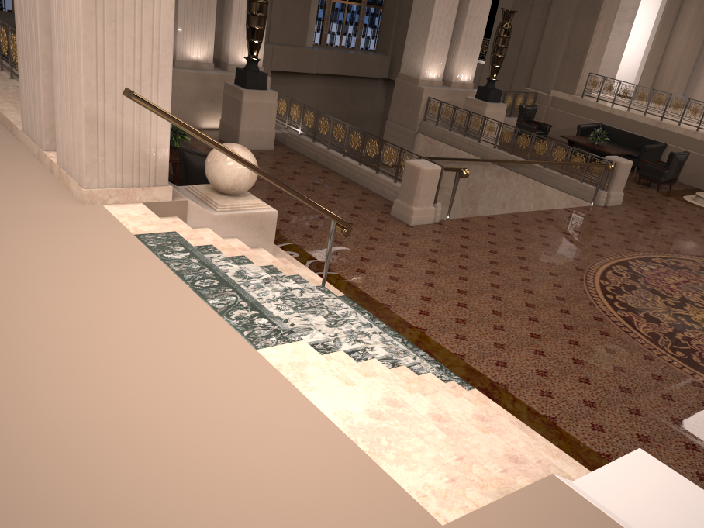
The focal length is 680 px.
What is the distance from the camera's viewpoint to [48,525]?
2.45 meters

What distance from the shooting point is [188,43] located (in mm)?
12313

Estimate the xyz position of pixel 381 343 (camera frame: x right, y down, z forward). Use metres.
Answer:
(0.23, 0.62, 5.31)

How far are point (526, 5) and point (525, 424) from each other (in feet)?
54.7

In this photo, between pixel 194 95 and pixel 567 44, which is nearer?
pixel 194 95

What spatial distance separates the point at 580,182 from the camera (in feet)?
42.1

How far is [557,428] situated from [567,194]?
8.32 m

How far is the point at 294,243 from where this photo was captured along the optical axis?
8257mm

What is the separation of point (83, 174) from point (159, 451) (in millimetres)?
3212

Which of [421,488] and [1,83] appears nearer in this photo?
[421,488]

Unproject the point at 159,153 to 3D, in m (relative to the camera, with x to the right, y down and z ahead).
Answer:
(-1.58, -0.89, 5.78)

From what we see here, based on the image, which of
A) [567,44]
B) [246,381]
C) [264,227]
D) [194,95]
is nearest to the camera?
[246,381]

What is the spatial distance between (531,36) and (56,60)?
16.0m

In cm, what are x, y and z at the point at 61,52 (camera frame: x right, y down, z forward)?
(-223, -161, 548)

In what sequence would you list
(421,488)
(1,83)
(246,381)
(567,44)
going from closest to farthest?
(421,488), (246,381), (1,83), (567,44)

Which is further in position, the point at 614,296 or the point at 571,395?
the point at 614,296

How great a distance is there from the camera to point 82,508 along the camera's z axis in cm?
256

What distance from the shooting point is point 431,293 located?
7544 mm

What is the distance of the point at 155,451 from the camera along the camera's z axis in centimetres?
293

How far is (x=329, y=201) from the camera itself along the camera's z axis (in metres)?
10.0

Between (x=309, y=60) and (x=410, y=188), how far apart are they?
13.0m

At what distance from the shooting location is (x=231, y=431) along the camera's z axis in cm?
315

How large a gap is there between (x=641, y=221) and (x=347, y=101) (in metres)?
13.6
